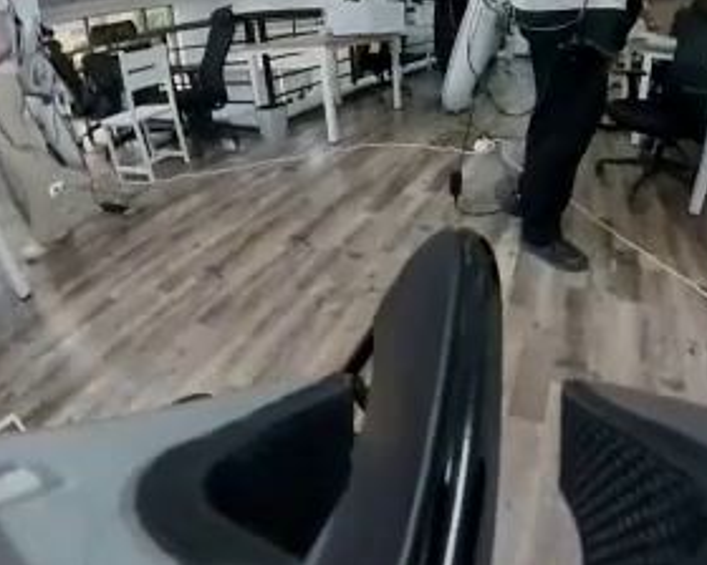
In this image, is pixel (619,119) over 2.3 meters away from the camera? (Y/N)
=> N
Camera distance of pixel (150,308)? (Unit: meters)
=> 1.52 meters
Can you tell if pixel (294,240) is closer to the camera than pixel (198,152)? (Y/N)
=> Y
